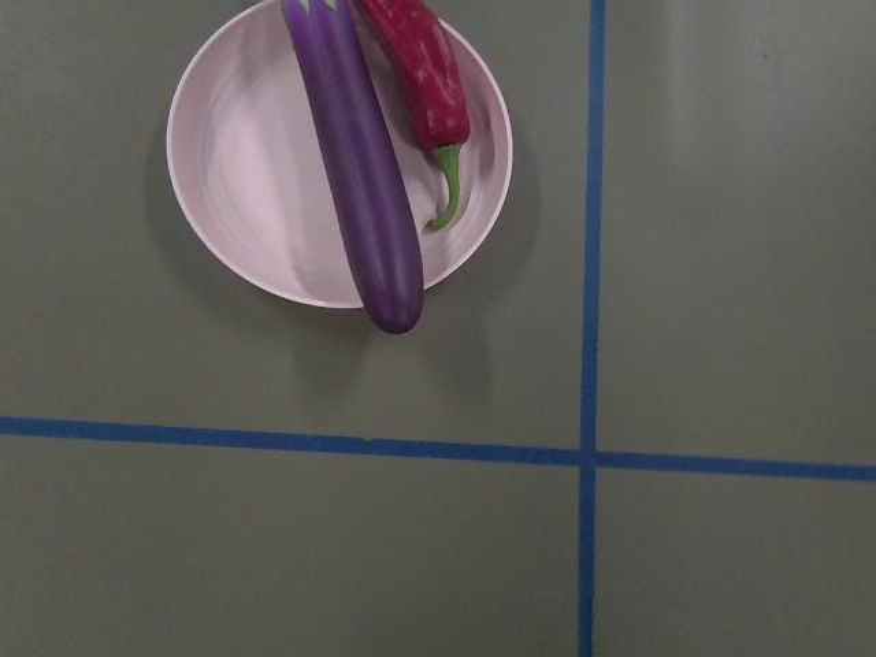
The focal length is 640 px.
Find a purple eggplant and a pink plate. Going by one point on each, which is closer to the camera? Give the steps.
Purple eggplant: at (378, 232), depth ≈ 33.7 cm
Pink plate: at (248, 174), depth ≈ 38.7 cm
Compare the depths: 33.7 < 38.7
Closer to the camera: purple eggplant
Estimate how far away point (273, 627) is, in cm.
36.2
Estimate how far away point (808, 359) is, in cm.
41.3
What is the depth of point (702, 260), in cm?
41.4
